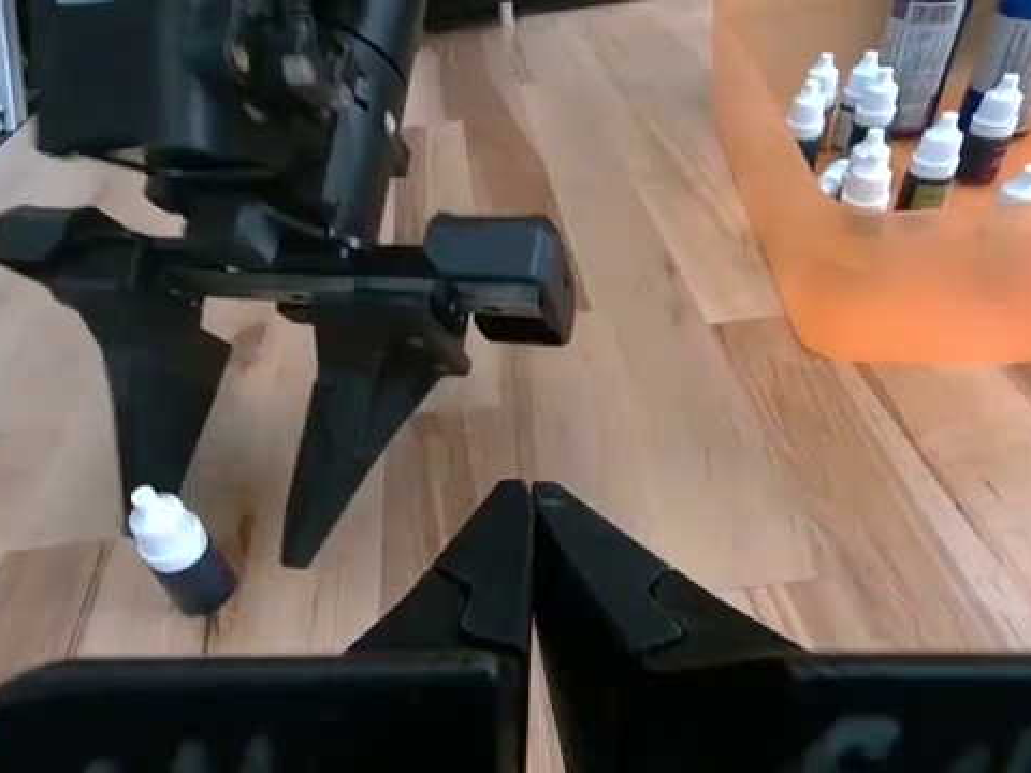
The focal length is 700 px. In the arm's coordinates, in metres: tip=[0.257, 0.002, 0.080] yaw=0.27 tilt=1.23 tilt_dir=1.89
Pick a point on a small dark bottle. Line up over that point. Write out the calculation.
Small dark bottle: at (192, 570)
Where the gripper would land: (558, 758)
Offset right in the picture ≈ -0.098 m
Offset up in the picture ≈ 0.047 m
Picture right, in the arm's axes = (cos(yaw), sin(yaw)) = (cos(0.27), sin(0.27)) = (0.964, 0.267)
Picture up, in the arm's axes = (-sin(yaw), cos(yaw)) = (-0.267, 0.964)
Move = offset right × picture right + offset up × picture up = -0.098 × (0.964, 0.267) + 0.047 × (-0.267, 0.964) = (-0.107, 0.019) m
Goal = tip + move = (0.257, 0.002) + (-0.107, 0.019) = (0.150, 0.021) m
Length of the move = √((-0.107)² + 0.019²) = 0.109 m
Lined up before the move (within 0.02 m)? 0.109 ≥ 0.02, so no
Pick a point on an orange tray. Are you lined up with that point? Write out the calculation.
Orange tray: at (969, 282)
Where the gripper would land: (558, 758)
Offset right in the picture ≈ 0.153 m
Offset up in the picture ≈ 0.129 m
Picture right, in the arm's axes = (cos(yaw), sin(yaw)) = (cos(0.27), sin(0.27)) = (0.964, 0.267)
Picture up, in the arm's axes = (-sin(yaw), cos(yaw)) = (-0.267, 0.964)
Move = offset right × picture right + offset up × picture up = 0.153 × (0.964, 0.267) + 0.129 × (-0.267, 0.964) = (0.113, 0.165) m
Goal = tip + move = (0.257, 0.002) + (0.113, 0.165) = (0.370, 0.167) m
Length of the move = √(0.113² + 0.165²) = 0.200 m
Lined up (within 0.02 m)? 0.200 ≥ 0.02, so no
